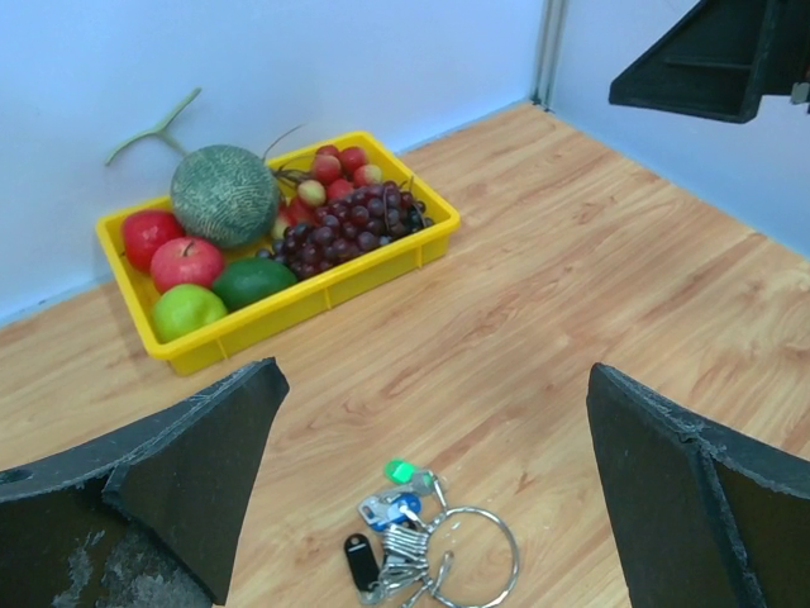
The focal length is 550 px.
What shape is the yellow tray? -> Rectangular
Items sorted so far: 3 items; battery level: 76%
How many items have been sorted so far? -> 3 items have been sorted so far.
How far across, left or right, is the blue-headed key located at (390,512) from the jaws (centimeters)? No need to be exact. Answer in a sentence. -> My estimate is 4 cm left.
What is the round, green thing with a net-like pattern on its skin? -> It is a melon with a stem.
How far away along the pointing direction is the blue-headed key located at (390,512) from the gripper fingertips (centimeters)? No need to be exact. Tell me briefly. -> The blue-headed key located at (390,512): 8 cm.
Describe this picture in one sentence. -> A yellow tray of fruit sits on a wood-grain surface near a wall, with a ring of keys in front of it and dark gripper fingers at the edges.
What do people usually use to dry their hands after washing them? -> A towel
